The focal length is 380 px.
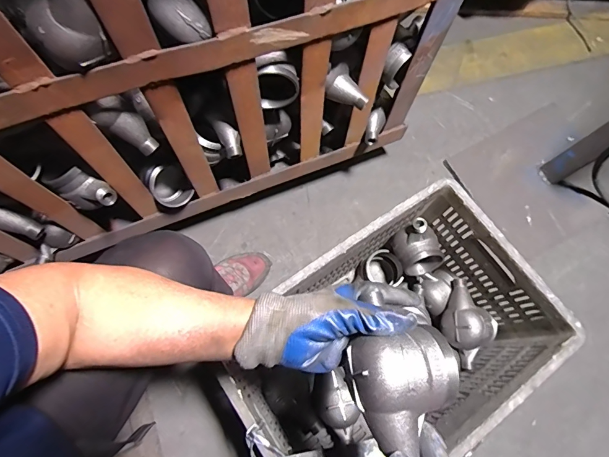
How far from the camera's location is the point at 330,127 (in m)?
0.682

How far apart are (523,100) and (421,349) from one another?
0.930m

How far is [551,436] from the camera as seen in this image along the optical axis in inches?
29.54

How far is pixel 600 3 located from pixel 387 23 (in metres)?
1.010

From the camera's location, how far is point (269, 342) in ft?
1.096

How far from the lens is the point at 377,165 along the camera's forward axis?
0.923m

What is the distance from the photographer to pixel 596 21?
42.72 inches

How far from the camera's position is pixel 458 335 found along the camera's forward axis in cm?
69.0

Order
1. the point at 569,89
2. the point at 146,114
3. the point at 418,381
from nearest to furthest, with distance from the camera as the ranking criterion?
the point at 418,381, the point at 146,114, the point at 569,89

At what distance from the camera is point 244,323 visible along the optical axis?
1.099ft

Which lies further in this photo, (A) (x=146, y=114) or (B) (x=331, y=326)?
(A) (x=146, y=114)

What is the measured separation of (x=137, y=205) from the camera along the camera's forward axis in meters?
0.643

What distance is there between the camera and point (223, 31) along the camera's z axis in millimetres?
412

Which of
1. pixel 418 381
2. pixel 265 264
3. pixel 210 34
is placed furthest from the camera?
pixel 265 264

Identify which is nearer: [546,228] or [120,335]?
[120,335]

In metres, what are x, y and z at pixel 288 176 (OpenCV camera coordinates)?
(-0.034, -0.109, 0.788)

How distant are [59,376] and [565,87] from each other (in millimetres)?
1262

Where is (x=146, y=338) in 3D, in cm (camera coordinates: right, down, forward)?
(-13.4, 9.3, 32.2)

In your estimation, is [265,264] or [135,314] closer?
[135,314]

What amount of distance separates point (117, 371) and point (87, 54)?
31.8cm

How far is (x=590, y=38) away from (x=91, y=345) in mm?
1393

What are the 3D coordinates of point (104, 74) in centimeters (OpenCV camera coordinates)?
(-21.2, -16.3, 40.2)

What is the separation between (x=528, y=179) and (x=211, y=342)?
0.879 m
